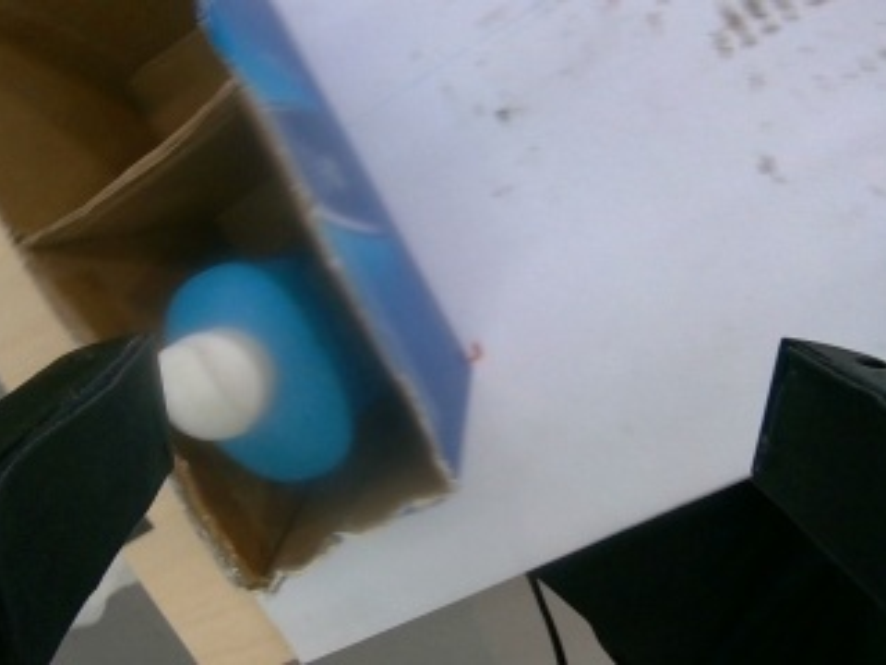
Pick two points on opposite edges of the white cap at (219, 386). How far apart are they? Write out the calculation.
Real span ≈ 3.2 cm
Opposite edges: (210, 330), (228, 437)
Span in the image = √((228 - 210)² + (437 - 330)²) = 109 px
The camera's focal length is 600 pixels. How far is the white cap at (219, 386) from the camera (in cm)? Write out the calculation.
Distance from the camera = focal length × real span / span in the image = 600 × 3.2 / 109 = 17.6 cm
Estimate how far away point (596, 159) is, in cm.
33.2
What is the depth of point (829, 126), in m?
0.315
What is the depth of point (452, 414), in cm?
24.9
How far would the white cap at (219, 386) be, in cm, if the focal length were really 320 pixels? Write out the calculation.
Distance from the camera = focal length × real span / span in the image = 320 × 3.2 / 109 = 9.4 cm
